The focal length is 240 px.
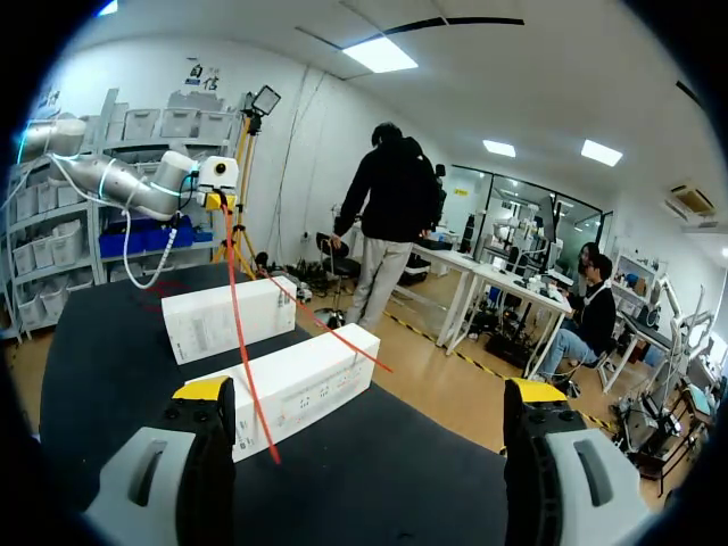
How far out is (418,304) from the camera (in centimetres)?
266.6

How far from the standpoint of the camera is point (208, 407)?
6.1 cm

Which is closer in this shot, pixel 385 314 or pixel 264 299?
pixel 264 299

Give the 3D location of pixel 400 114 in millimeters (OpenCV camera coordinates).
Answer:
(529, -2797, 3382)

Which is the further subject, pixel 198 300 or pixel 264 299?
pixel 264 299

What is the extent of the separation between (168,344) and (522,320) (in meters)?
2.40

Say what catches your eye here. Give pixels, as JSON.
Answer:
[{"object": "tape", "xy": [245, 364]}]

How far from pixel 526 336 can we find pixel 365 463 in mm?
2729

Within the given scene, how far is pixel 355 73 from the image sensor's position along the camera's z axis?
7.072ft

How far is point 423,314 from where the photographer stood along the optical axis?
244.3 cm

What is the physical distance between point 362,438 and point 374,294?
1291 millimetres

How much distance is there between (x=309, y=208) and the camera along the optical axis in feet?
9.43

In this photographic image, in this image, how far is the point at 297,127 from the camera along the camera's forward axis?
2.26 meters

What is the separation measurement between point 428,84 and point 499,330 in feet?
9.94

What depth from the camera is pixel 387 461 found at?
262 mm

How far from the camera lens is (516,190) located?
4.62 metres

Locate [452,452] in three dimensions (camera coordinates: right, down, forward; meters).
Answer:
(0.126, 0.266, 0.281)

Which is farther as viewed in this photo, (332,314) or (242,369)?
(332,314)
